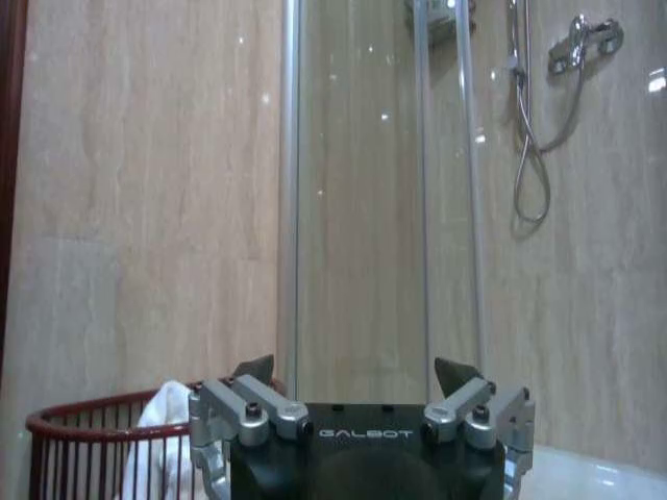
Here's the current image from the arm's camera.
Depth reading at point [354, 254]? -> Roughly 732 mm.
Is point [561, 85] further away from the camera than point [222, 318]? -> Yes.
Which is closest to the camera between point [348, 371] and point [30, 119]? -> Point [30, 119].
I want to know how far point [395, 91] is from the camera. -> Roughly 695 mm.
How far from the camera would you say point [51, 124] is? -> Roughly 528 mm.
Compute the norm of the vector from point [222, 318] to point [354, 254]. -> Roughly 304 mm.
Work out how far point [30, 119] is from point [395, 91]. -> Roughly 628 mm.
